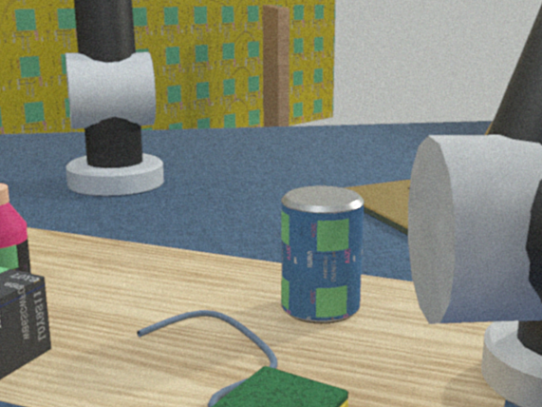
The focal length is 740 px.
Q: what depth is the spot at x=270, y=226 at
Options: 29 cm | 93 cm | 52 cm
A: 93 cm
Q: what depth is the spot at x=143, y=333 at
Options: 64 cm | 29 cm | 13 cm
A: 64 cm
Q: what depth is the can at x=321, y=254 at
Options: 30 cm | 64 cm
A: 64 cm
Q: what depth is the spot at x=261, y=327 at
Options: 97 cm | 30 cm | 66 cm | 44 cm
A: 66 cm
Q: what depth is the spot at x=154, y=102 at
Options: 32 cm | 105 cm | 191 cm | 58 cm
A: 105 cm
